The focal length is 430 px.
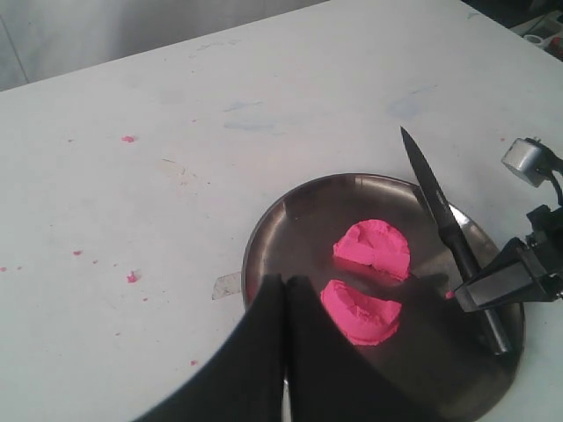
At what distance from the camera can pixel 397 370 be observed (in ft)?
1.21

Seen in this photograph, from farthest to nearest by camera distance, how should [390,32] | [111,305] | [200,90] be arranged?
[390,32], [200,90], [111,305]

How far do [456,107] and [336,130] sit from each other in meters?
0.19

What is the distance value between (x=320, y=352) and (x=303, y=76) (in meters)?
0.62

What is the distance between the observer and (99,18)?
0.67m

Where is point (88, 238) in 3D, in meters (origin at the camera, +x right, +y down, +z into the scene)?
(-0.192, 0.047, 0.438)

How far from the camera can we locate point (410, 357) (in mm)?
376

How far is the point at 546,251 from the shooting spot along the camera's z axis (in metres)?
0.32

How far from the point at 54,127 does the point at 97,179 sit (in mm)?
115

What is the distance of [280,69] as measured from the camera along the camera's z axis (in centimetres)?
66.8

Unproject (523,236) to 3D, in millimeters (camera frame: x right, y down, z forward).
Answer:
(264, 49, 474)

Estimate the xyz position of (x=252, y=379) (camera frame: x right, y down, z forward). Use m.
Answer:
(-0.004, 0.030, 0.070)

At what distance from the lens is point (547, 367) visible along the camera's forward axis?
0.38 meters

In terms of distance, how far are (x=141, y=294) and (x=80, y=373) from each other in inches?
3.05

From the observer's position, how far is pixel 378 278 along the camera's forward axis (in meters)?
0.43

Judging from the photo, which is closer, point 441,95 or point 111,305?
point 111,305

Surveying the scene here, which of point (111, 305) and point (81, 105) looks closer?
point (111, 305)

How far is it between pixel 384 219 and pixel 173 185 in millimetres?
239

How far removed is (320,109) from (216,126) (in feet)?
0.49

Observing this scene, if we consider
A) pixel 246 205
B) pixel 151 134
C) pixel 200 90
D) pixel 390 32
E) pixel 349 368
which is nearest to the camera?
pixel 349 368

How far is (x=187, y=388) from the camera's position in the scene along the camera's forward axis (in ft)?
0.22

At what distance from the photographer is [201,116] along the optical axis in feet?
1.90

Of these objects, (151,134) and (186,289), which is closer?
(186,289)
